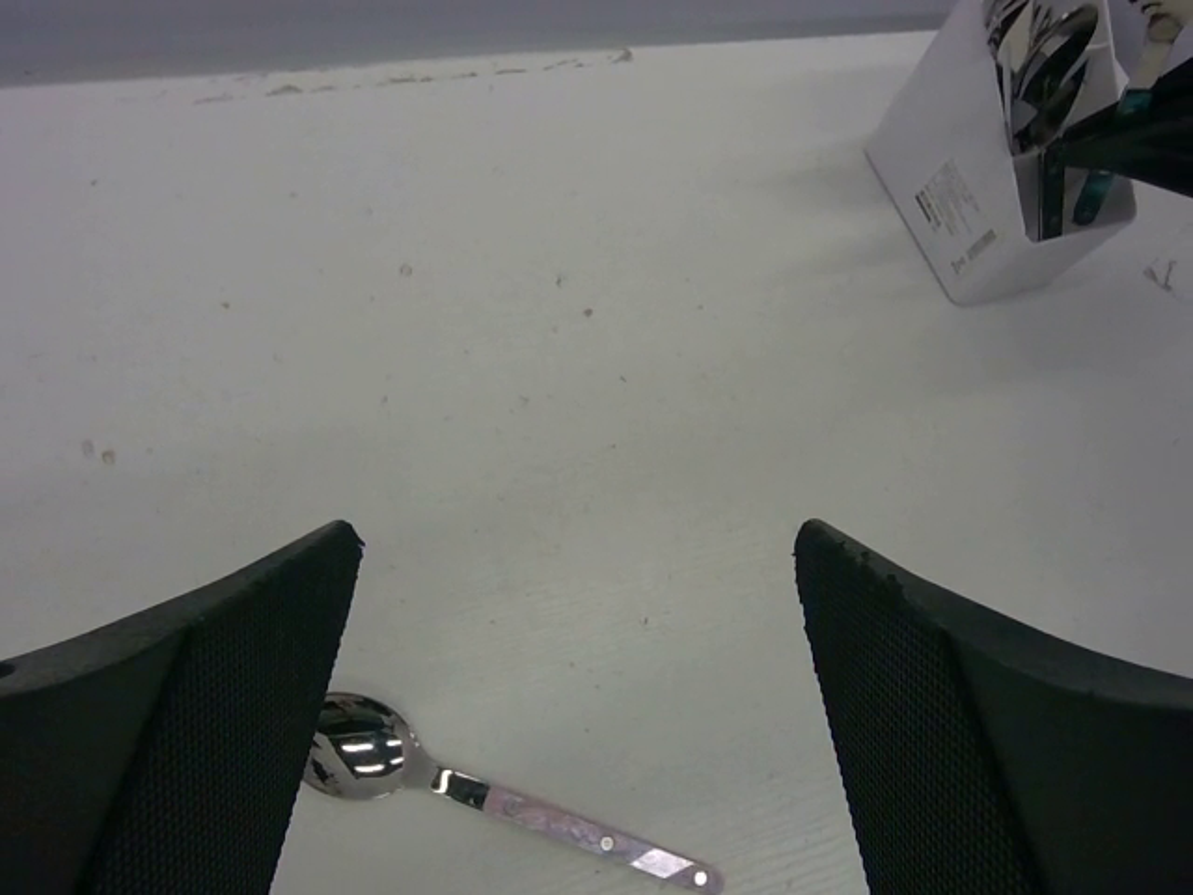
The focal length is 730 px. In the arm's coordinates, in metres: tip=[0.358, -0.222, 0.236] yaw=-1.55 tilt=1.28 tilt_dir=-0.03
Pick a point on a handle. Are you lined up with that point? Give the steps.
Handle: at (535, 815)
Spot straight below the gripper: (507, 699)
Offset right in the image ≈ 0.016 m
Offset up in the image ≈ -0.050 m
Image right, in the arm's axes = (cos(yaw), sin(yaw)) = (cos(-1.55), sin(-1.55)) = (0.021, -1.000)
Image up, in the arm's axes = (-sin(yaw), cos(yaw)) = (1.000, 0.021)
Move = offset right * image right + offset up * image up = 0.016 * (0.021, -1.000) + (-0.050) * (1.000, 0.021) = (-0.050, -0.017) m
Goal = tip + move = (0.358, -0.222) + (-0.050, -0.017) = (0.308, -0.239) m
Distance to move = sqrt((-0.050)^2 + (-0.017)^2) = 0.053 m
Lined up (within 0.02 m)? 0.053 >= 0.02, so no
